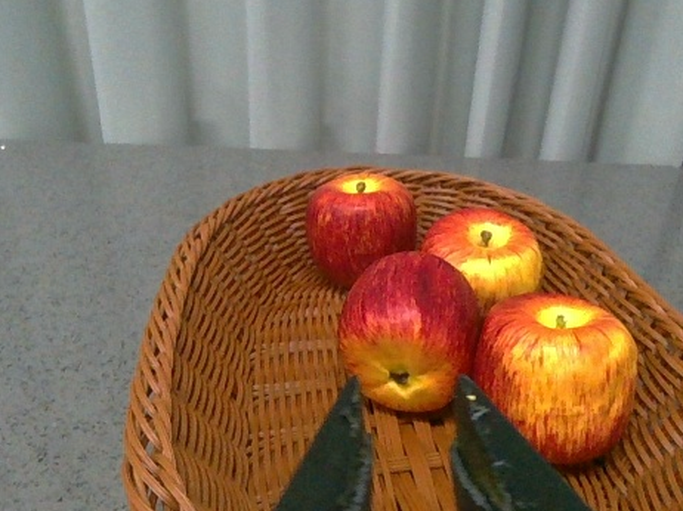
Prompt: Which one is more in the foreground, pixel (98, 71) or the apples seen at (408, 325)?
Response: The apples seen at (408, 325)

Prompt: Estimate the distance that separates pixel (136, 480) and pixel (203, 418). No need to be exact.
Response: 2 in

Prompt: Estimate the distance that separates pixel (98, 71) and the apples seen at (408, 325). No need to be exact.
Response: 20 in

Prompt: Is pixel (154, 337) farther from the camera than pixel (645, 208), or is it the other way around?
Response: Pixel (645, 208)

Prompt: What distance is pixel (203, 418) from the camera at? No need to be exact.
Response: 10 in

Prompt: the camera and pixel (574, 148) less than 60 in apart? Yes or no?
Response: Yes

